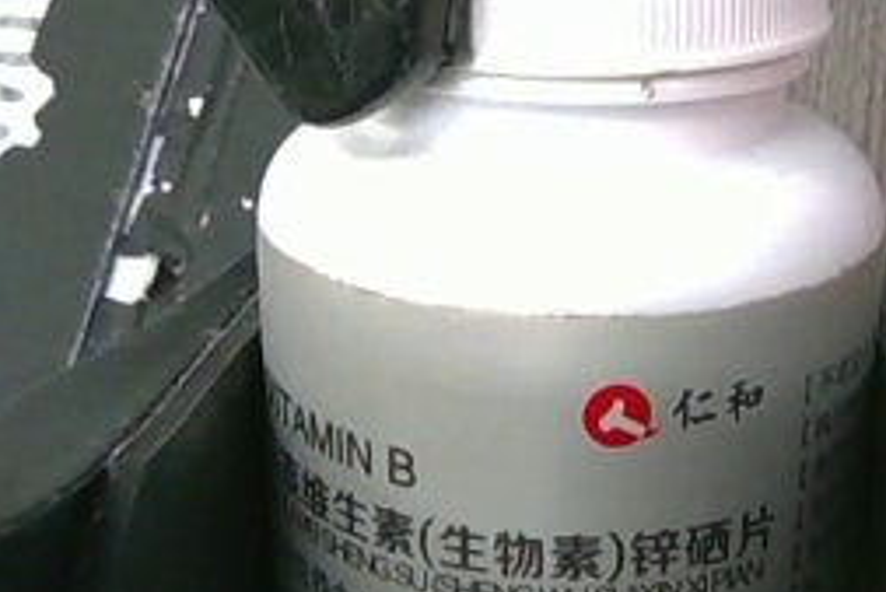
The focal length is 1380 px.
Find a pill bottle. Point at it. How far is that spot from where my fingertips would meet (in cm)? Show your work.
Where the fingertips would meet: at (570, 261), depth ≈ 14.9 cm
Pill bottle: at (576, 288), depth ≈ 9.0 cm
Ahead = object depth - fingertip depth = 9.0 - 14.9 = -5.9 cm
Right of the fingertips ≈ 0.1 cm
Down from the fingertips ≈ -0.5 cm
Total distance = √(ahead² + right² + down²) = √((-5.9)² + 0.1² + (-0.5)²) = 5.9 cm
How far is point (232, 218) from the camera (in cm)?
35.4
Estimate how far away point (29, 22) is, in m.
0.384
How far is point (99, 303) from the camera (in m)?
0.350
